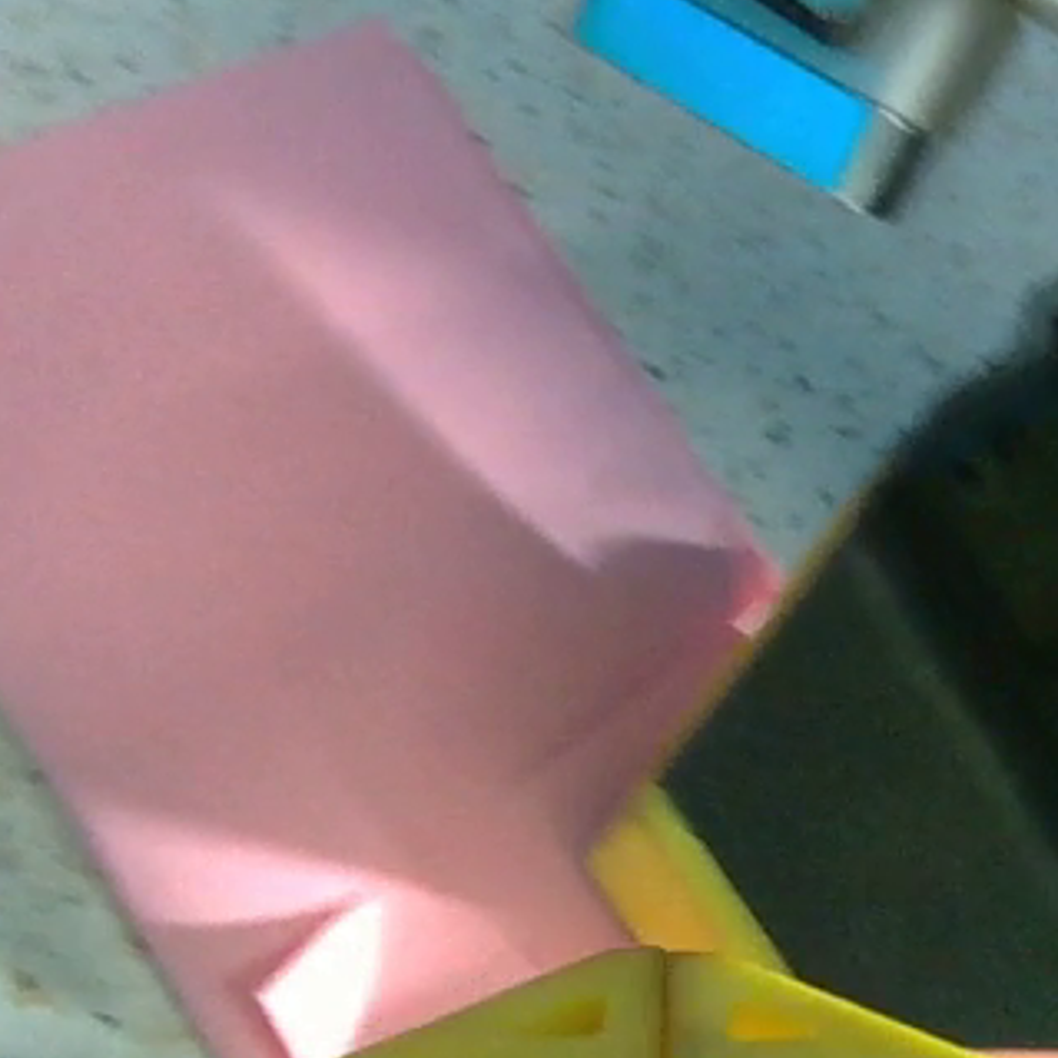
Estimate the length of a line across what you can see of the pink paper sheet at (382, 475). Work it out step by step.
Physical size ≈ 9.6 cm
Edge pixels: (7, 709), (610, 335)
Size in pixels = sqrt((610 - 7)^2 + (709 - 335)^2) = 710 px
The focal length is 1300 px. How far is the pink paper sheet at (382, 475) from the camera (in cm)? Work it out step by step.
Distance from the camera = focal length * physical size / size in pixels = 1300 * 9.6 / 710 = 17.6 cm
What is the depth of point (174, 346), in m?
0.17
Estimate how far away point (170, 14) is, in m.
0.19
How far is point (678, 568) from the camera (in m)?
0.19
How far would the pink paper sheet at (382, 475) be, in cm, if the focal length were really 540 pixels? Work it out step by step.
Distance from the camera = focal length * physical size / size in pixels = 540 * 9.6 / 710 = 7.3 cm
